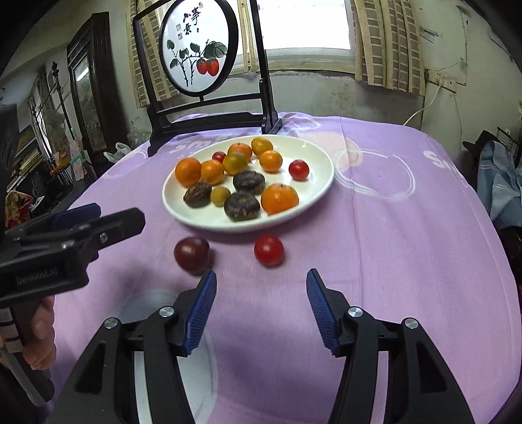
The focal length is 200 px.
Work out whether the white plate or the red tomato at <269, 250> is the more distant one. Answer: Farther: the white plate
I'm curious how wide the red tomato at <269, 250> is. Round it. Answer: Close to 3 centimetres.
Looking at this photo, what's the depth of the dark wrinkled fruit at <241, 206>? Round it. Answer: It's 23 centimetres away.
